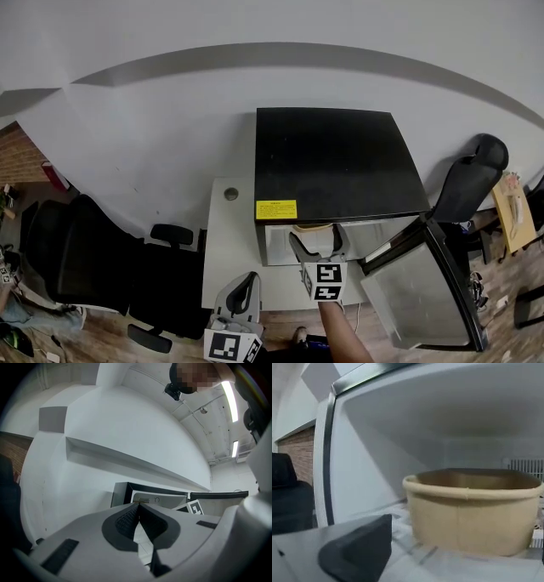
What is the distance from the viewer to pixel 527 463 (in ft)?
0.603

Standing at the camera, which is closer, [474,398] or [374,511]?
[474,398]

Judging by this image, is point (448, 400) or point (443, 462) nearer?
point (448, 400)

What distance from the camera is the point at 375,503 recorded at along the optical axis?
17.7 cm

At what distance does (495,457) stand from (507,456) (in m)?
0.023

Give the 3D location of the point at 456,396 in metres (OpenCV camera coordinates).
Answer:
(0.029, -0.051, 0.084)

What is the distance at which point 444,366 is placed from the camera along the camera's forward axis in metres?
0.061

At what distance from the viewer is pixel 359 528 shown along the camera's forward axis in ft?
0.249

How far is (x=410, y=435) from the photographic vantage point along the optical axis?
0.671 feet

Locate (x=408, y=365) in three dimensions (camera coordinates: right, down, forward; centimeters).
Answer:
(-0.4, -6.3, 7.6)

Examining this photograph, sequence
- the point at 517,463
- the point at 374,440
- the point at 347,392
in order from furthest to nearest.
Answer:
the point at 517,463 > the point at 374,440 > the point at 347,392

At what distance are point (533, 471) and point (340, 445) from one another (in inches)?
10.74

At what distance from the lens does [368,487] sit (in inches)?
6.62

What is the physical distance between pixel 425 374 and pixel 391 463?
129mm

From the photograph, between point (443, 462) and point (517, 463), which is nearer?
point (517, 463)

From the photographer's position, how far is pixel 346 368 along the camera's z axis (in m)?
0.612

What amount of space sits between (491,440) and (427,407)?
17.2 cm

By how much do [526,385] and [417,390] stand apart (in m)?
0.069

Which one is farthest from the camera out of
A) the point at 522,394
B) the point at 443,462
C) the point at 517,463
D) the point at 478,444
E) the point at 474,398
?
the point at 443,462

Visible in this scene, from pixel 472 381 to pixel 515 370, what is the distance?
2.5 cm

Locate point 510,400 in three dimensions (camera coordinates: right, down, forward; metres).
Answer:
(0.066, -0.049, 0.072)

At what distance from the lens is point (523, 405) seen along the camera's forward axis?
0.236ft

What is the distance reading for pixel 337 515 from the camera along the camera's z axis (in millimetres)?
147
